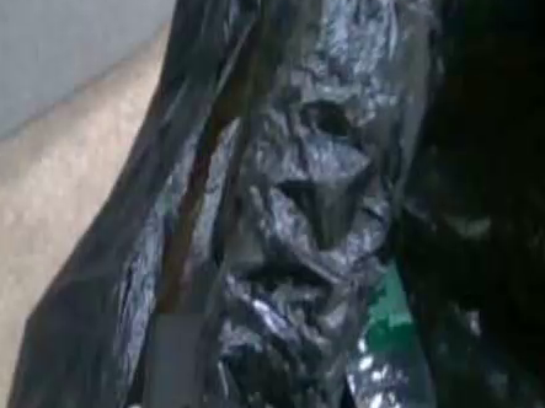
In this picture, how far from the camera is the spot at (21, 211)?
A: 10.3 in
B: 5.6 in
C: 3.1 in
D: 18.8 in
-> D
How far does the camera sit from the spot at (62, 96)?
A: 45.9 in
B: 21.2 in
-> B
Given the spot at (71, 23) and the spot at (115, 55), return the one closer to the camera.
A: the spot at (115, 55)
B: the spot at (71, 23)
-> B
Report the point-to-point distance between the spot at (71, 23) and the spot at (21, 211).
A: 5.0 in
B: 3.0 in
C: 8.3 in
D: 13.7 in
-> A
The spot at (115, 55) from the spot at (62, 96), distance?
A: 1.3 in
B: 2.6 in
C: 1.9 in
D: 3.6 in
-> B
